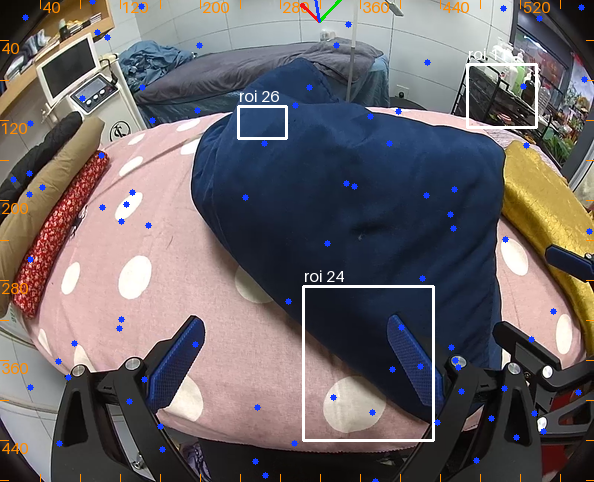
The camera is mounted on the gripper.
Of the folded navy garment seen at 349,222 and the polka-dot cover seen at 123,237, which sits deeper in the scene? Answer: polka-dot cover
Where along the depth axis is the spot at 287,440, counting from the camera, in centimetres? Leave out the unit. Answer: 18.7
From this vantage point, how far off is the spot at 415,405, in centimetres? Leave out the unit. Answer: 17.1
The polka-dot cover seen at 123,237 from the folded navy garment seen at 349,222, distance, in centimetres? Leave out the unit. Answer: 40.6
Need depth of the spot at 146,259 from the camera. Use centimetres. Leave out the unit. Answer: 31.2
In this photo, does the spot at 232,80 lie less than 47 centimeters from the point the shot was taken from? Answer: No
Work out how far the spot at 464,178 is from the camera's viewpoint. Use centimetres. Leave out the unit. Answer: 14.9
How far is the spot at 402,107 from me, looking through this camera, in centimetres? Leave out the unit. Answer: 100.0
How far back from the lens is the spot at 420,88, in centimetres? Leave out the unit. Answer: 109.3
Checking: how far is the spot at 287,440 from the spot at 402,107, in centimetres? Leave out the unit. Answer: 142.8
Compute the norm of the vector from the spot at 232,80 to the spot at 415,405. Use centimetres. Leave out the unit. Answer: 130.8
